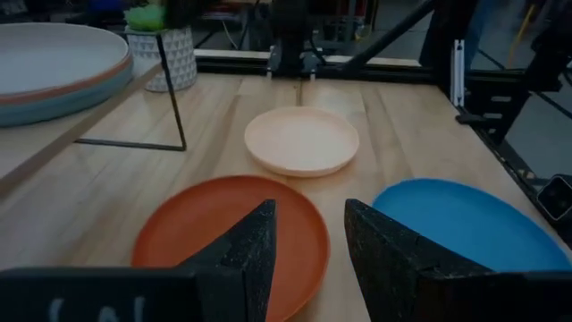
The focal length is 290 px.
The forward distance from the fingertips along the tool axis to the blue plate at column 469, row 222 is 0.207 m.
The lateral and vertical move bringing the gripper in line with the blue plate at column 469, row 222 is 0.209 m right and 0.130 m down.
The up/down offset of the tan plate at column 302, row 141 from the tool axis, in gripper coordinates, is 0.078 m down.
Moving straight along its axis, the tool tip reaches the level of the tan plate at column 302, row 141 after 0.381 m.
